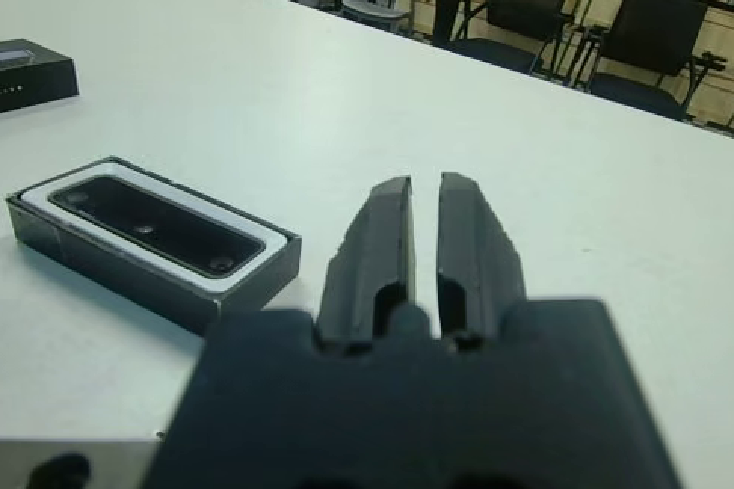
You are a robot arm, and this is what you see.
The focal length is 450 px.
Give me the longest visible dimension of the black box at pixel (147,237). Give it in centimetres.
Around 11.0 centimeters, longest side.
